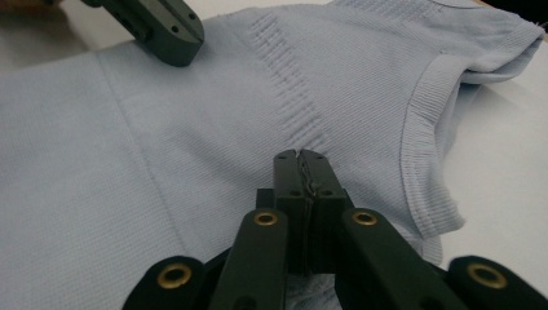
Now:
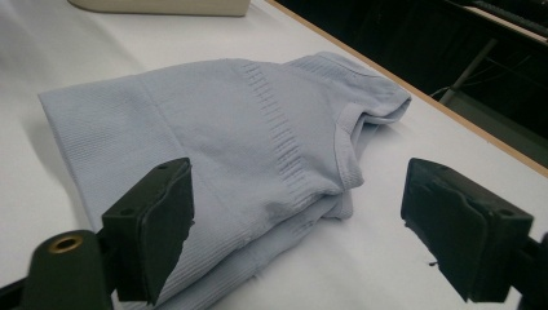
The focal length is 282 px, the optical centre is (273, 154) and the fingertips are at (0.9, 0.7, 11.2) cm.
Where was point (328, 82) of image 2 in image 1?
[397, 24]
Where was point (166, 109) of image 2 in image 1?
[131, 106]
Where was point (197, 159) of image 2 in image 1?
[169, 188]
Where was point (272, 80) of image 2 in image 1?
[296, 41]
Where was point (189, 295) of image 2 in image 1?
out of view
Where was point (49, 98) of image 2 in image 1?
out of view
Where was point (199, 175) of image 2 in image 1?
[170, 215]
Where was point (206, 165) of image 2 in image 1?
[182, 199]
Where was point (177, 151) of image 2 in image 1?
[139, 175]
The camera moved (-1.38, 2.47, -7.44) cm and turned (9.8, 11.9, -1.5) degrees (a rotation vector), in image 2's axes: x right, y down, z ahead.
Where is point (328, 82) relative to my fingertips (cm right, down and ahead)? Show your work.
In image 1: (397, 24)
Lens distortion: small
With the camera's turn undone = (397, 24) rotated by (-9.8, -11.9, 1.5) degrees = (329, 87)
Parallax in y = 87 - 82 = 5 px, too small to triangulate
Depth by eye: about 28.9 cm
Right of the camera = (x - centre x) * depth / focal length = (328 - 273) * 28.9 / 282 = 5.6 cm
Down from the camera = (y - centre y) * depth / focal length = (82 - 154) * 28.9 / 282 = -7.4 cm
From the fingertips = (right, down, depth) - fingertips = (5.6, -7.4, 28.9) - (0.9, 0.7, 11.2) = (4.7, -8.1, 17.7) cm
Is that point where the fingertips would close? no
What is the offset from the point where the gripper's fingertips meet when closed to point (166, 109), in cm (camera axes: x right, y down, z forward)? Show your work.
In image 1: (131, 106)
Lens distortion: small
With the camera's turn undone = (131, 106) rotated by (-9.8, -11.9, 1.5) degrees = (52, 147)
Parallax in x = 52 - 166 = -114 px
Pixels from centre = 52 - 273 = -221 px
Depth = (focal length * move right - pixels from centre * move ahead) / parallax = (282 * (-1.38) - (-221) * (-7.44)) / (-114) = (-389.16 - 1644.24) / (-114) = -2033.4 / (-114) = 17.8 cm
Right of the camera = (x - centre x) * depth / focal length = (166 - 273) * 17.8 / 282 = -6.8 cm
Down from the camera = (y - centre y) * depth / focal length = (109 - 154) * 17.8 / 282 = -2.8 cm
From the fingertips = (right, down, depth) - fingertips = (-6.8, -2.8, 17.8) - (0.9, 0.7, 11.2) = (-7.7, -3.5, 6.6) cm
Is that point where the fingertips would close? no
